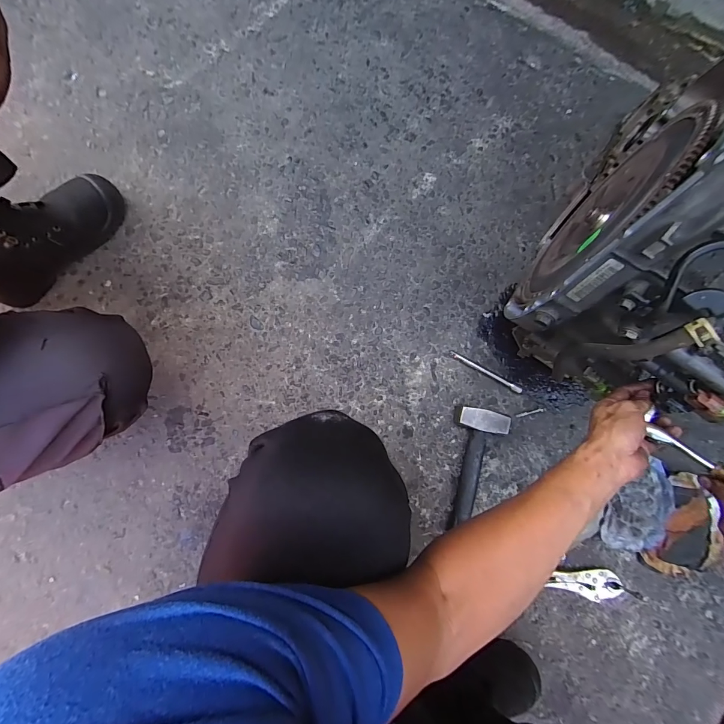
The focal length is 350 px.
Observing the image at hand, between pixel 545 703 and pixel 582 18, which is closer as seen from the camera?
pixel 545 703

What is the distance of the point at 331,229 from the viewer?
2.232 ft

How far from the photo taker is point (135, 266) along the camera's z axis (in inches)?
26.09

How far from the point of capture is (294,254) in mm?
675

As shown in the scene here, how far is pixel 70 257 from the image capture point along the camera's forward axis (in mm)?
643

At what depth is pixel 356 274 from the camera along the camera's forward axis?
0.675 m

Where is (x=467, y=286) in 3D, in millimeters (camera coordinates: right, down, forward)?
(208, -149, 677)

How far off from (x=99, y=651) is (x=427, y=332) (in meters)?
0.613

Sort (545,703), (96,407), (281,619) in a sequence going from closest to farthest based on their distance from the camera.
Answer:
1. (281,619)
2. (96,407)
3. (545,703)

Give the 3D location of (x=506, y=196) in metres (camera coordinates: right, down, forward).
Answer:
(0.291, -0.332, 0.694)

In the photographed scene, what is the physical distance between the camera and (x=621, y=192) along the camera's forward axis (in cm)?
45.4

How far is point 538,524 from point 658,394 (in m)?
0.256

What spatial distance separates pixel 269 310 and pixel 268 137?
1.155 ft

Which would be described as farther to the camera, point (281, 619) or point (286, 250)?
point (286, 250)

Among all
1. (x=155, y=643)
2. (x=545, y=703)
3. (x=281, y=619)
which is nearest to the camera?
(x=155, y=643)

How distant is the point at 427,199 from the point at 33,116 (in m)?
0.805

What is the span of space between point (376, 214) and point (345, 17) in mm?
425

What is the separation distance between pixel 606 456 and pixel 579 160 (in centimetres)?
61.6

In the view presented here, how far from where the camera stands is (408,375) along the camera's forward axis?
662 millimetres

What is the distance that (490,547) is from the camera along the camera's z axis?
0.321m

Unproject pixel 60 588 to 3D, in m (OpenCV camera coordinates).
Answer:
(-0.520, 0.391, 0.595)

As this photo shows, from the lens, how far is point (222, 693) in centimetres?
12.1
